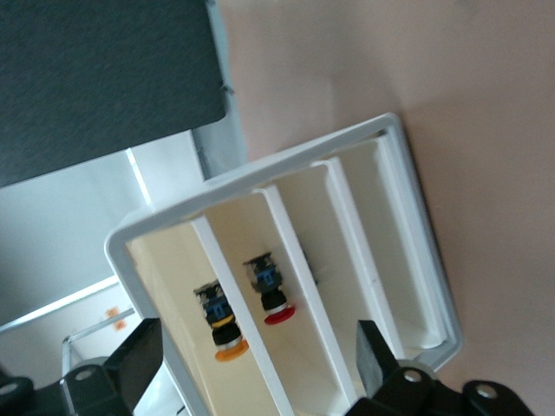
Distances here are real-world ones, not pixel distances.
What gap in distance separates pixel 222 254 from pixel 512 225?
24.5 cm

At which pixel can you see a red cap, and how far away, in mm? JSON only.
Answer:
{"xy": [268, 289], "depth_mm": 382}

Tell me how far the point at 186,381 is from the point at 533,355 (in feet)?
1.037

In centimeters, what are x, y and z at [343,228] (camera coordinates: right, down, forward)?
(6.5, 1.7, 34.5)

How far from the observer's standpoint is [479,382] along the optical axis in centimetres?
10.0

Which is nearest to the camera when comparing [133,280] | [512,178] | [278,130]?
[133,280]

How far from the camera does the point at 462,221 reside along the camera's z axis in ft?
1.069

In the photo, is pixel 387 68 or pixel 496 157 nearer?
pixel 496 157

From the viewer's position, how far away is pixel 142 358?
13.0 centimetres

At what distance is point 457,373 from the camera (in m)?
0.420

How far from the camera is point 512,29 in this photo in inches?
9.05

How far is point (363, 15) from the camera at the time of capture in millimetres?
336

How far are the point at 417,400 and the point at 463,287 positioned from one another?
1.011 ft

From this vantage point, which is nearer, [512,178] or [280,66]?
[512,178]

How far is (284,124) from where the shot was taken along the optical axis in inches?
22.44

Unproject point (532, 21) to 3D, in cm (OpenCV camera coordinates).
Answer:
(16.5, -12.5, 22.0)

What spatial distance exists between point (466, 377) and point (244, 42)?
1.980 ft

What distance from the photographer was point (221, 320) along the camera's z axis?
333 millimetres

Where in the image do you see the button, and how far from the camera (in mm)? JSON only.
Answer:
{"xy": [222, 321], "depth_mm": 333}
